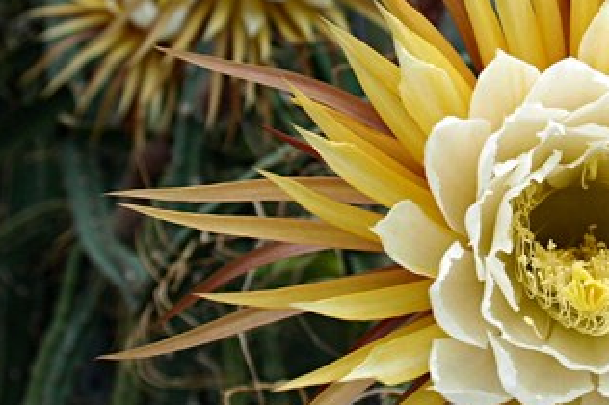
Not the length, the width: how wide is the outer ray of petal located at (263, 228)? [centimeters] Just the number.
0.8
What distance separates the cluster of stamen located at (588, 272) from the camera? [centimeters] Just the number.
66.9
